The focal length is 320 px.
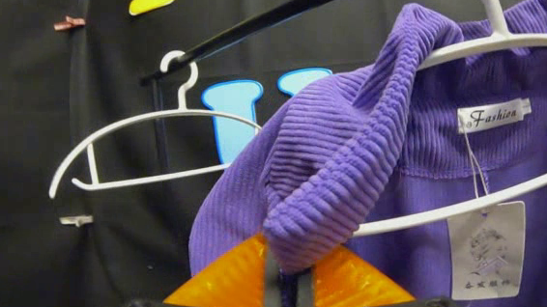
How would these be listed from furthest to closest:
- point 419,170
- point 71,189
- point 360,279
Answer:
point 71,189 → point 419,170 → point 360,279

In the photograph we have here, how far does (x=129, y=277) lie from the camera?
0.911 m

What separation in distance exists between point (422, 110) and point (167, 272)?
979mm

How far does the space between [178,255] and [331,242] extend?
0.884 meters

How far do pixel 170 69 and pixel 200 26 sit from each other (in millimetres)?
404

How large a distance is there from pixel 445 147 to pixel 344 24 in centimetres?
58.5

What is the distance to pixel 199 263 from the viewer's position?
0.496ft

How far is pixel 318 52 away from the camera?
653 mm

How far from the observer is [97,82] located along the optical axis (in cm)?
84.2

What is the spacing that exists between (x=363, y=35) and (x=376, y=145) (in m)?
0.616

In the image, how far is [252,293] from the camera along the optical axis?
9.8 cm

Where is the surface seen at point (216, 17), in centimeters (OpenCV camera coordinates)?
(-15.1, -38.9, 71.0)

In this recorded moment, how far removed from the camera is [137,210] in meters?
0.874

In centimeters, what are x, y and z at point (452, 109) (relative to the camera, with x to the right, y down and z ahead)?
(9.5, -2.2, 14.3)

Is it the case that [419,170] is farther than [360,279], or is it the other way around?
[419,170]

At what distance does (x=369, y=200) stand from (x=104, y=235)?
103.2 centimetres

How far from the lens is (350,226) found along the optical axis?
0.367 feet

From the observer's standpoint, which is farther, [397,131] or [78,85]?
[78,85]

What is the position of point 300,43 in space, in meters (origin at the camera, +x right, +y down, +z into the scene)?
(0.061, -0.283, 0.662)

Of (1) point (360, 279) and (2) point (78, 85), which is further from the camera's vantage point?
(2) point (78, 85)

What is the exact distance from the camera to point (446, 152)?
14.6 cm

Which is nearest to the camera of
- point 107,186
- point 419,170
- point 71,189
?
point 419,170

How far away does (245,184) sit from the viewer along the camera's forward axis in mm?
146
